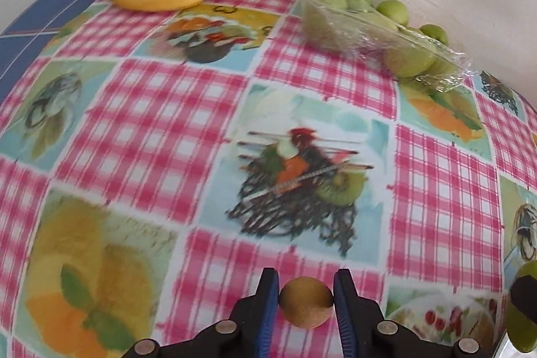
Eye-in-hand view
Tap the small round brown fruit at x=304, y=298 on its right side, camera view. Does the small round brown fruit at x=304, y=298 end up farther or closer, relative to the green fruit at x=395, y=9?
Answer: Farther
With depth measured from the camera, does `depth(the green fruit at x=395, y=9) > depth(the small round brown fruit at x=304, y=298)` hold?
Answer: Yes
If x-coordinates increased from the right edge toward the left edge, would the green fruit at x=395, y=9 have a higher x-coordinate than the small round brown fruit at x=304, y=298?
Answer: No
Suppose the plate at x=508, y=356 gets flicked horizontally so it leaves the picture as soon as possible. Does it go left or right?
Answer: Right
